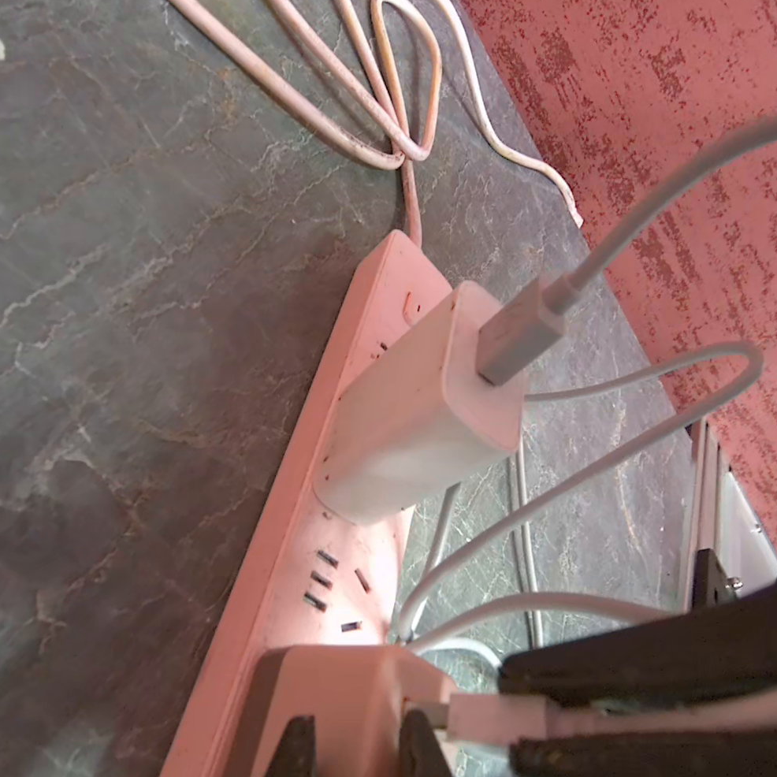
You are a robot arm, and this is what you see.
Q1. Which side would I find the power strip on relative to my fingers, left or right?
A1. left

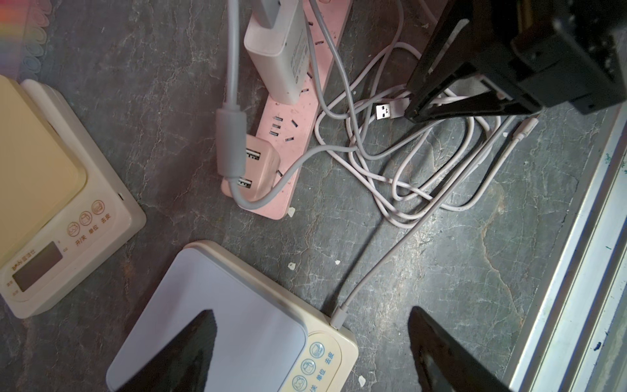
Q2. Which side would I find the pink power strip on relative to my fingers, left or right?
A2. left

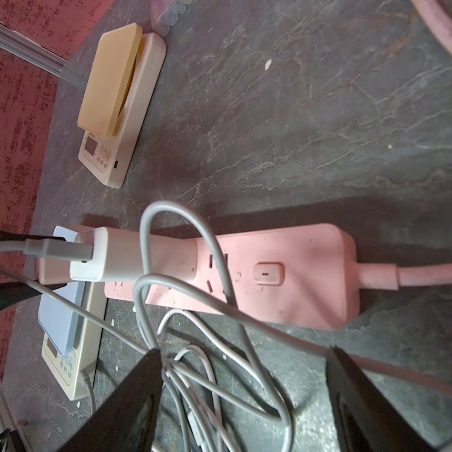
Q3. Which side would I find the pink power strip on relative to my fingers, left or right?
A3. right

